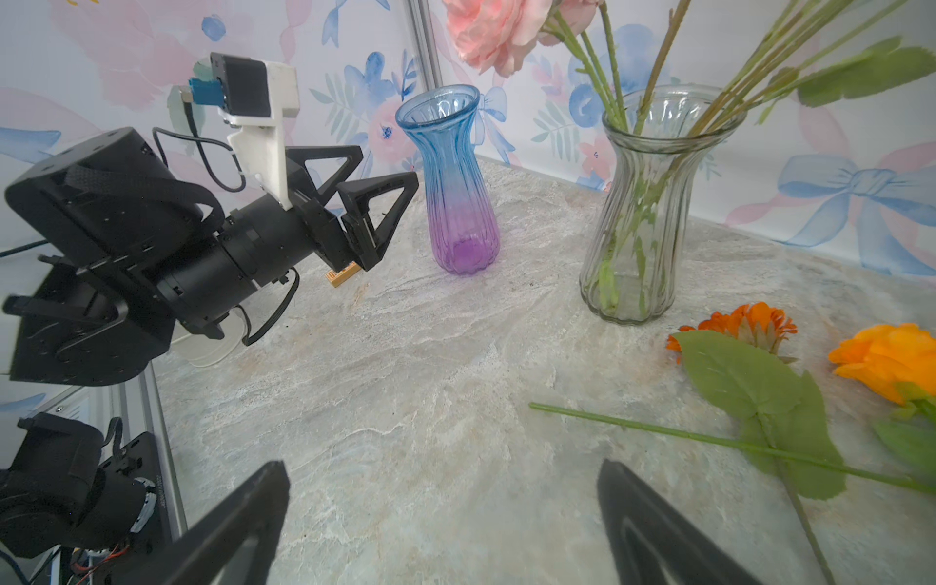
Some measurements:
1. In a straight line, how far is the sunflower at (750, 324) from the fingertips?
~34.8 centimetres
2. Tell me whether the green stem at (658, 430) is left or right of the end effector.
right
3. how far ahead of the gripper tips is the green stem at (658, 430) along its axis
~16.6 centimetres
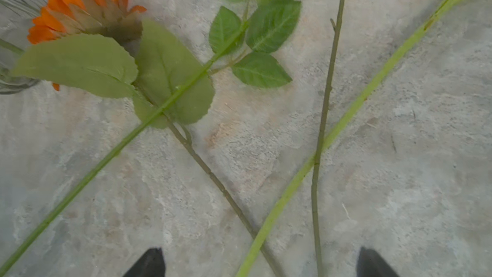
4. In a straight line, how far is the sunflower at (87, 3) from the fingertips?
~24.1 centimetres
